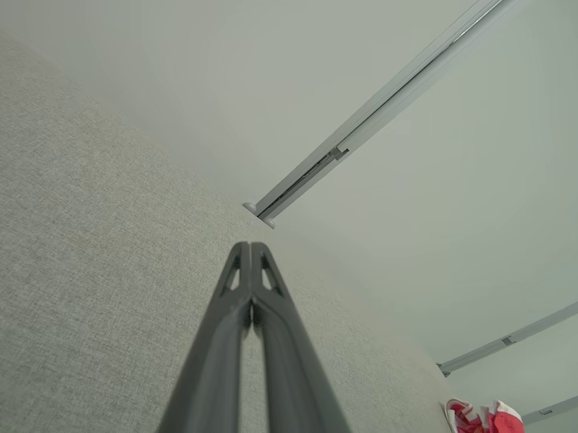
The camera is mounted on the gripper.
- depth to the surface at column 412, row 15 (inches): 23
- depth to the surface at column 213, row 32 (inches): 22
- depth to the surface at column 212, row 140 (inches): 27
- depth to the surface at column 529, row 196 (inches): 33
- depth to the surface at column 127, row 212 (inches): 9
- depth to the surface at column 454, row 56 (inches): 25
